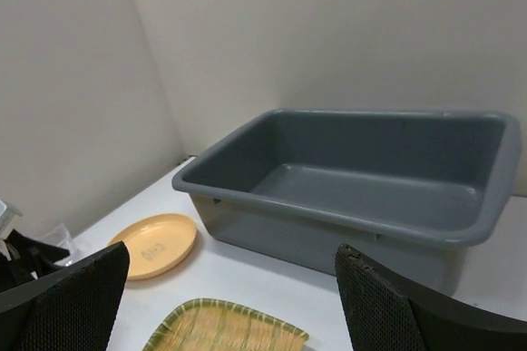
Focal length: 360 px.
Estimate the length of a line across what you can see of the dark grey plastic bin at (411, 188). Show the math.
Actual size: about 46.0 cm
Edges: (192, 198), (505, 203)
Apparent size = sqrt((505 - 192)^2 + (203 - 198)^2) = 313 px
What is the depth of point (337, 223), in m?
0.458
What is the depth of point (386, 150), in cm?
73.1
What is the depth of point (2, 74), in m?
0.731
